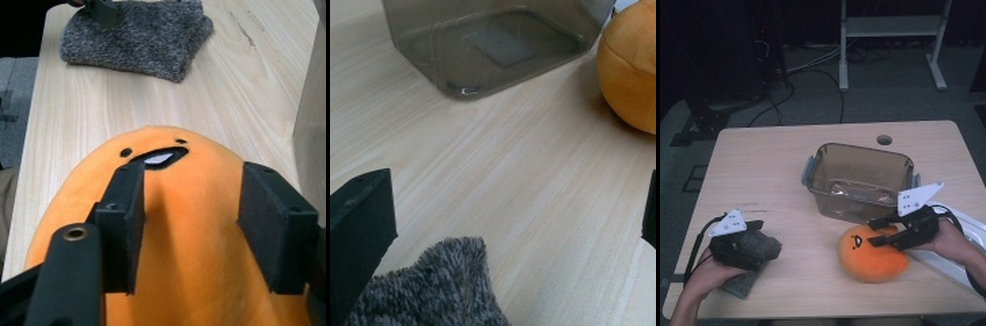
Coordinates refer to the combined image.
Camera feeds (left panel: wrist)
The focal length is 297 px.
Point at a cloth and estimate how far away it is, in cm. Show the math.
Location: (139, 34)
Endpoints: (61, 41), (204, 41)
Size in the image = 204 - 61 = 143 px
Actual size ≈ 16.8 cm
Depth = focal length * actual size / size in the image = 297 * 16.8 / 143 = 34.9 cm
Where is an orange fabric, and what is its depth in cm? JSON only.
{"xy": [196, 224], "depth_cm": 9.8}
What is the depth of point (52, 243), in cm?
6.3
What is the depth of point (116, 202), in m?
0.074
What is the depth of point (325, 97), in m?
0.180
